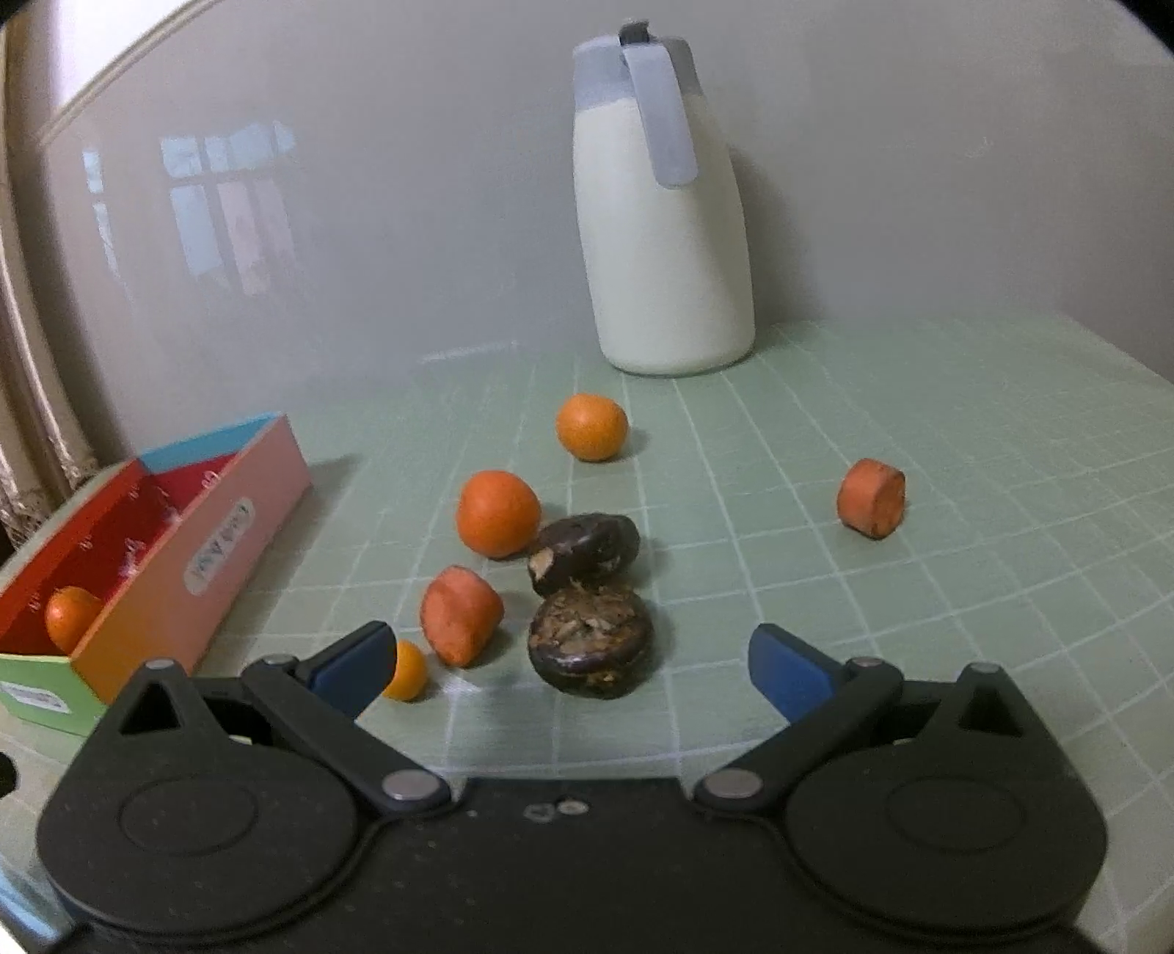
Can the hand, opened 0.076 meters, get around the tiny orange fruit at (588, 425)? Yes
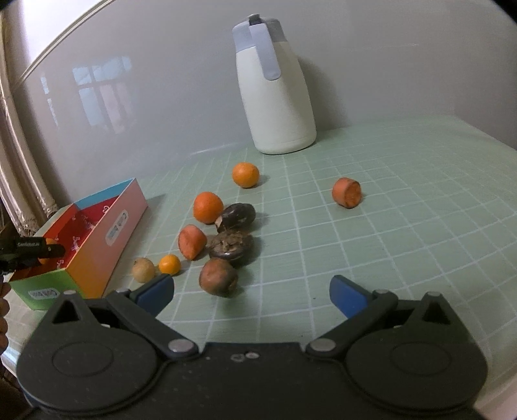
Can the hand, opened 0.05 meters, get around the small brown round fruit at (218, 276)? Yes
